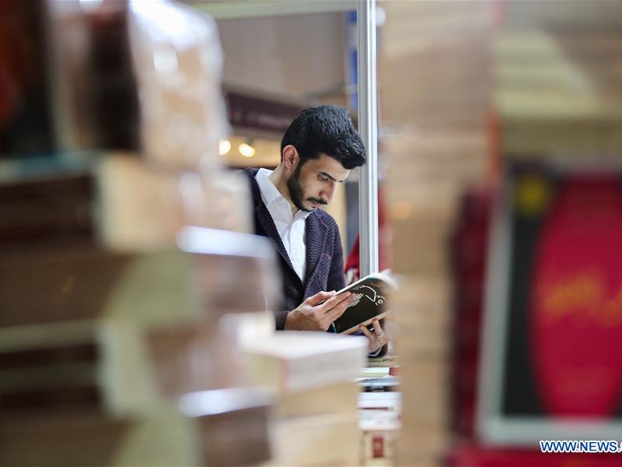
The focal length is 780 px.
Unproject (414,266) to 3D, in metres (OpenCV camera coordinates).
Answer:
(0.13, 0.04, 0.95)

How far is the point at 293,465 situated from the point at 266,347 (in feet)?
0.65

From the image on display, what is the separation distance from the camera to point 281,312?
2932 millimetres

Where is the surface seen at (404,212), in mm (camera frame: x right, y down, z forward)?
(117, -26, 973)

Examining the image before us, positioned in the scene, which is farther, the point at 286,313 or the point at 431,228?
the point at 286,313

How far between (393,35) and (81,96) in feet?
1.34

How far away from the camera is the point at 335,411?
120cm

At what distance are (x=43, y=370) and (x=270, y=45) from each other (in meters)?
4.44

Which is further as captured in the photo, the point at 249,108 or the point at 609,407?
the point at 249,108

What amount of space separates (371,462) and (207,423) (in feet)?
1.45

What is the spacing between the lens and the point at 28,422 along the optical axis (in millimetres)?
901

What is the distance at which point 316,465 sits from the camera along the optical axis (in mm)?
1193

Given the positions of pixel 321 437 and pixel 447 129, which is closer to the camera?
pixel 447 129

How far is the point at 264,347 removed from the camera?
43.2 inches

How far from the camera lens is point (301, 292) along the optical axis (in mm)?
3096

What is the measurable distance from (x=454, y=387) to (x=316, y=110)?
229 centimetres

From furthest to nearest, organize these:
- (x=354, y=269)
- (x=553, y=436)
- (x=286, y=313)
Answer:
(x=354, y=269) > (x=286, y=313) > (x=553, y=436)

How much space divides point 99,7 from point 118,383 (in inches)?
17.7

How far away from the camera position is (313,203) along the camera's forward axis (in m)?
3.09

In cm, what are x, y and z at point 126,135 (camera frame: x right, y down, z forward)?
(-22, -12, 92)

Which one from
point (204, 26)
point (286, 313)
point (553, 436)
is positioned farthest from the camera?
point (286, 313)

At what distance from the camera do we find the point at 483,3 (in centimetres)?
95

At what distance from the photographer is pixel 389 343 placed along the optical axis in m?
3.07
